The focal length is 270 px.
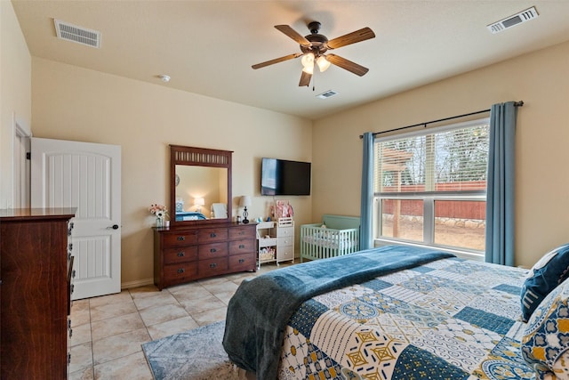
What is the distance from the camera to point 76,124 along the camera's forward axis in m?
3.41

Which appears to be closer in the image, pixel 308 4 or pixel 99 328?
pixel 308 4

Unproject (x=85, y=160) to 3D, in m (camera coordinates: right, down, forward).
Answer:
(-2.48, -0.37, 3.35)

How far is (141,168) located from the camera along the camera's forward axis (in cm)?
384

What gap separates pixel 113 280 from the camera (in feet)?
11.5

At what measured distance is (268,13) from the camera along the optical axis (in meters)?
2.32

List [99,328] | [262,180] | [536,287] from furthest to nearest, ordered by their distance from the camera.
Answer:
[262,180] > [99,328] > [536,287]

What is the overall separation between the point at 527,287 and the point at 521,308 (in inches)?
4.4

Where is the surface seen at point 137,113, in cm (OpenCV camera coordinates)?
(-208, -108, 380)

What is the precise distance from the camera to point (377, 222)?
177 inches

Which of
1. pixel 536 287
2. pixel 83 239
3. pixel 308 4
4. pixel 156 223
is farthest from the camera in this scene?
pixel 156 223

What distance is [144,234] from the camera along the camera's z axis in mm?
3869

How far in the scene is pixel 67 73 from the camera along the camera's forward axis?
3.33m

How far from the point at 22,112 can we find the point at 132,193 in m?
1.43

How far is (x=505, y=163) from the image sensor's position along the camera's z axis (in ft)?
9.84

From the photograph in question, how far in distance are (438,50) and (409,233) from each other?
2482mm

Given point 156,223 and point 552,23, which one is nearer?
point 552,23

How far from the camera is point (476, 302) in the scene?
1.55 m

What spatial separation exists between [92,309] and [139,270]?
811mm

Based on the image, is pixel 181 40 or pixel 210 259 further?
pixel 210 259

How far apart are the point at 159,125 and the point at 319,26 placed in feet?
8.91

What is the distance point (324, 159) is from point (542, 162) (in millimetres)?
3223

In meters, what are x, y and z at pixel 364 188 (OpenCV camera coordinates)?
(1.32, -0.03, 4.46)
